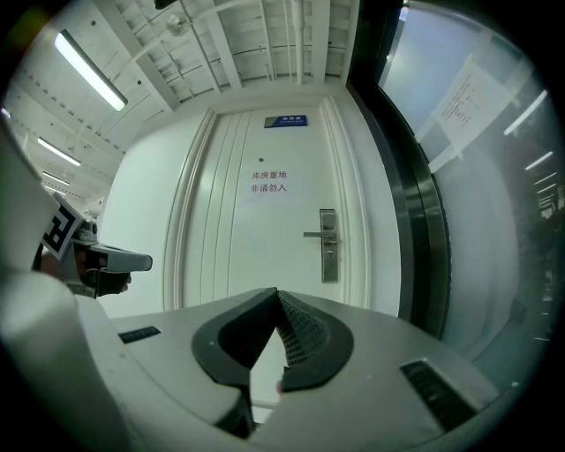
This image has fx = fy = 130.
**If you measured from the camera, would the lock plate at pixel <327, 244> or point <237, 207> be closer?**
the lock plate at pixel <327, 244>

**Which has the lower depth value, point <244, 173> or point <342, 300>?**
point <342, 300>

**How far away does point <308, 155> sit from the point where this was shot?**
27.7 inches

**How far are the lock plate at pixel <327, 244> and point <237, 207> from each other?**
18.7 inches

